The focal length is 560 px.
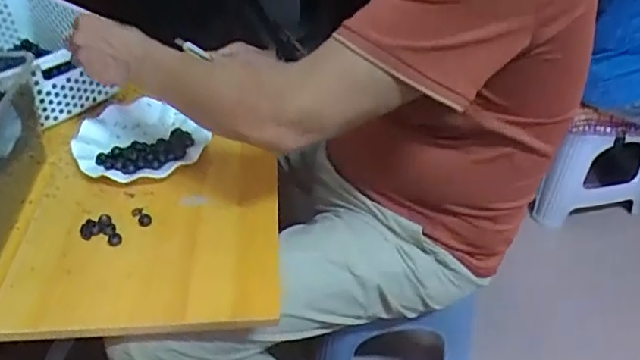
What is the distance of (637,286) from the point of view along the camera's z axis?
1252 mm

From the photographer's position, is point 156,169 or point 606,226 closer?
point 156,169

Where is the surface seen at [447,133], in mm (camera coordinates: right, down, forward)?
(152, -56, 660)

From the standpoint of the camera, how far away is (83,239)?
65.3cm

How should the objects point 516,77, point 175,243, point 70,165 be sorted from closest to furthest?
point 516,77 → point 175,243 → point 70,165

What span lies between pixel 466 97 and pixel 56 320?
488 millimetres

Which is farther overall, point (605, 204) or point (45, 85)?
point (605, 204)

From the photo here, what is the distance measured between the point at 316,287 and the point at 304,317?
0.142ft

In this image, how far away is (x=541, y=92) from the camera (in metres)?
0.632

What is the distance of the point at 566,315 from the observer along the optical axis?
4.011 ft

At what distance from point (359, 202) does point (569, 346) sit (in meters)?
0.742

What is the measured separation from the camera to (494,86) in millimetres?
596

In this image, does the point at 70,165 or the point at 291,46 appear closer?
the point at 70,165

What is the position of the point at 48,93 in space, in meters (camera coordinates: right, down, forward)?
(-0.385, -0.122, 0.791)

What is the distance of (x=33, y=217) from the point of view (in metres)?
0.681

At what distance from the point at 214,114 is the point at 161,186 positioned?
182 mm

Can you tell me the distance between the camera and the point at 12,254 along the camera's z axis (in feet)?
2.076

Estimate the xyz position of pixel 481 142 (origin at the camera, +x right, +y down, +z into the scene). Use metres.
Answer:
(0.191, -0.044, 0.657)

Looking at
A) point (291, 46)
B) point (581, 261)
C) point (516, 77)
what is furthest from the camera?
point (291, 46)

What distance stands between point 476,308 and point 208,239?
0.678 meters

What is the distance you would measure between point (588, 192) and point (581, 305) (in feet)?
0.946

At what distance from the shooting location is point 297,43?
6.665 feet

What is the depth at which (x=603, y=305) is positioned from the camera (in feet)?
4.068
